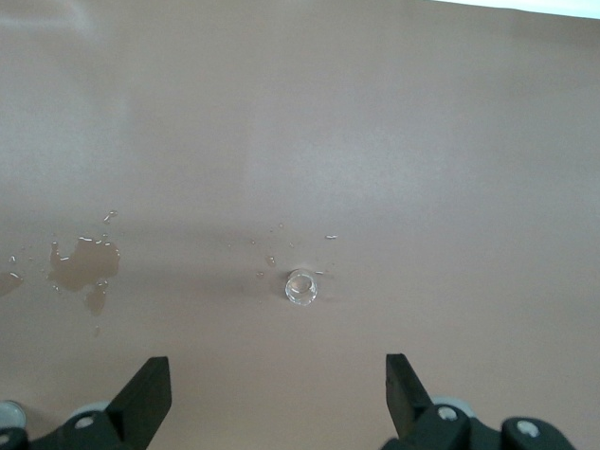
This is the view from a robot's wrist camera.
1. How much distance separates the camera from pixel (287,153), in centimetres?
63.7 cm
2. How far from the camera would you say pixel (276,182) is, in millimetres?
640 mm
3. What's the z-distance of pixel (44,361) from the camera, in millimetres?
655 mm
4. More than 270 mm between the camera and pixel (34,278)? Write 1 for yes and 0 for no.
1
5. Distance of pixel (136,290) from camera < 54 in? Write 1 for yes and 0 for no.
1
